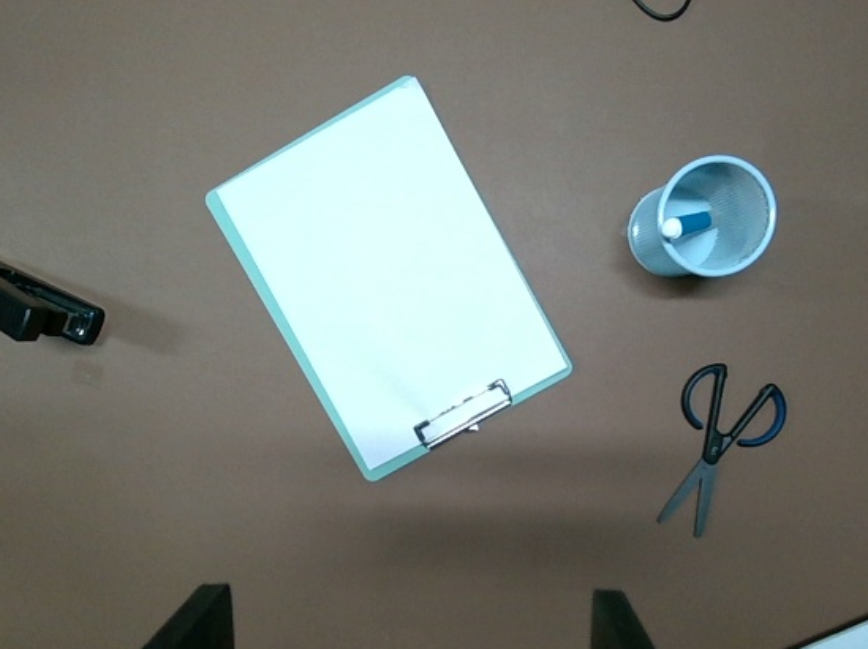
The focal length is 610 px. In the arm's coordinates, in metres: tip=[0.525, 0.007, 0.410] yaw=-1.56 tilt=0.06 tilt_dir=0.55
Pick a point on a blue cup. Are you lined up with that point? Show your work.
Blue cup: at (745, 242)
Where the gripper would land: (456, 418)
Gap right in the picture ≈ 0.236 m
Gap up in the picture ≈ 0.146 m
Picture right, in the arm's axes = (cos(yaw), sin(yaw)) = (cos(-1.56), sin(-1.56)) = (0.011, -1.000)
Picture up, in the arm's axes = (-sin(yaw), cos(yaw)) = (1.000, 0.011)
Move = gap right · picture right + gap up · picture up = 0.236 · (0.011, -1.000) + 0.146 · (1.000, 0.011) = (0.149, -0.234) m
Goal = tip + move = (0.525, 0.007) + (0.149, -0.234) = (0.674, -0.227) m
Distance to move = √(0.149² + (-0.234)²) = 0.277 m
Lined up (within 0.02 m)? 0.277 ≥ 0.02, so no
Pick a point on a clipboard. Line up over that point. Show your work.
Clipboard: at (386, 267)
Where the gripper would land: (456, 418)
Gap right in the picture ≈ -0.061 m
Gap up in the picture ≈ 0.141 m
Picture right, in the arm's axes = (cos(yaw), sin(yaw)) = (cos(-1.56), sin(-1.56)) = (0.011, -1.000)
Picture up, in the arm's axes = (-sin(yaw), cos(yaw)) = (1.000, 0.011)
Move = gap right · picture right + gap up · picture up = -0.061 · (0.011, -1.000) + 0.141 · (1.000, 0.011) = (0.140, 0.063) m
Goal = tip + move = (0.525, 0.007) + (0.140, 0.063) = (0.665, 0.070) m
Distance to move = √(0.140² + 0.063²) = 0.154 m
Lined up before moving (within 0.02 m)? 0.154 ≥ 0.02, so no
